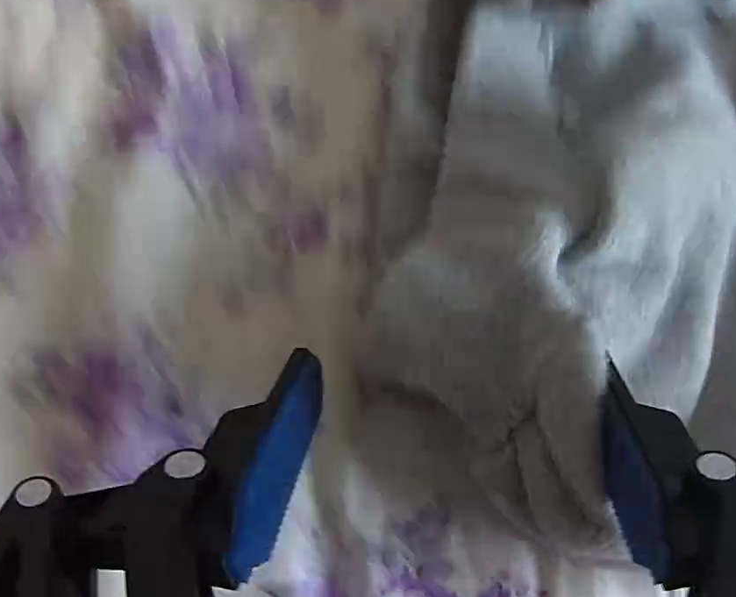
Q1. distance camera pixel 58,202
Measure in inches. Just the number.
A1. 5.1

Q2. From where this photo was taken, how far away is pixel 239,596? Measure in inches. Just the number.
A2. 4.5

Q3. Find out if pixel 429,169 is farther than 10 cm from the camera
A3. Yes

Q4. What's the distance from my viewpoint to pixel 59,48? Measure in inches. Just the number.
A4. 5.5

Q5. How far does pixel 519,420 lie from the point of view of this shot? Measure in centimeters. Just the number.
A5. 11.5

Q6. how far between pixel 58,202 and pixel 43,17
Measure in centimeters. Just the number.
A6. 7.2

